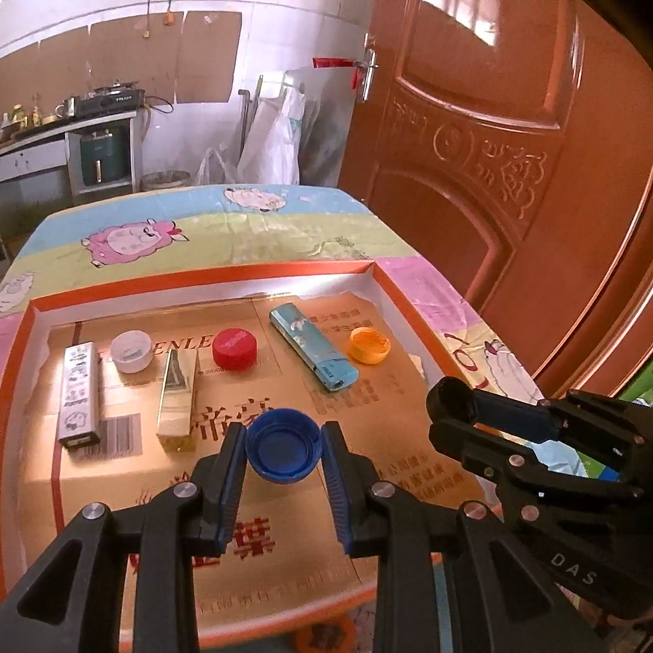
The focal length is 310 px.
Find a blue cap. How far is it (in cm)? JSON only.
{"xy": [282, 443], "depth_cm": 12.2}
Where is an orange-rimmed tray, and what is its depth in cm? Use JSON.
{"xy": [208, 276], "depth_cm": 22.6}
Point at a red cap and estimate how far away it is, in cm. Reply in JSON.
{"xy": [235, 346], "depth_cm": 19.8}
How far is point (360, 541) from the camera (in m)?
0.065
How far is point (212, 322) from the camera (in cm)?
22.8
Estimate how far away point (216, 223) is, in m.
0.347
